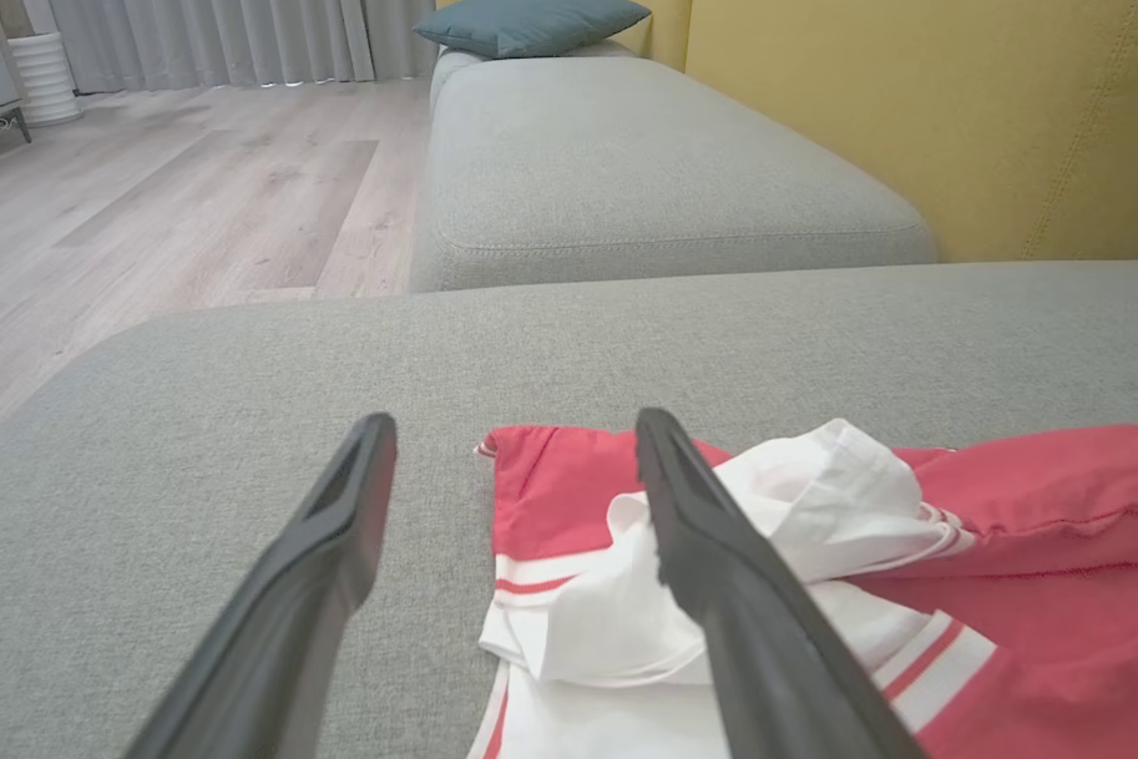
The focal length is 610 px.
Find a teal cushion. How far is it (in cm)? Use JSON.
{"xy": [531, 21], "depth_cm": 151.7}
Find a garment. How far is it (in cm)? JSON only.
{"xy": [1129, 572], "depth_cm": 21.3}
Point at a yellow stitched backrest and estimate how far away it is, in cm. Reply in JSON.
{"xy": [1041, 55], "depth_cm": 54.7}
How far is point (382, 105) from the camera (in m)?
2.853
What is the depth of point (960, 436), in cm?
27.7
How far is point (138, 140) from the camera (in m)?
2.432
